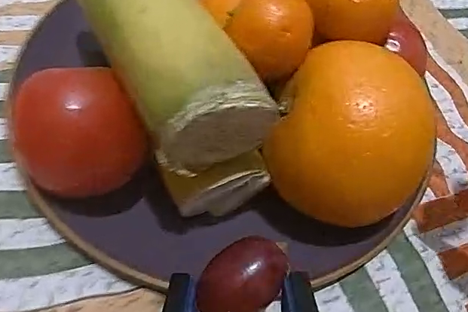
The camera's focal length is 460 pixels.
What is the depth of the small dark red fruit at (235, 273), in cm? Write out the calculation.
Actual span ≈ 1.9 cm
Endpoints: (217, 254), (265, 307)
Span in pixels = √((265 − 217)² + (307 − 254)²) = 72 px
Distance from the camera = focal length × actual span / span in pixels = 460 × 1.9 / 72 = 12.1 cm
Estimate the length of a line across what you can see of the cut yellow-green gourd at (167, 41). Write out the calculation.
Actual span ≈ 3.5 cm
Endpoints: (114, 72), (211, 18)
Span in pixels = √((211 − 114)² + (72 − 18)²) = 111 px
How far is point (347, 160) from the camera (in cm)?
14.2
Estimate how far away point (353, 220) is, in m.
0.159
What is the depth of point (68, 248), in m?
0.159
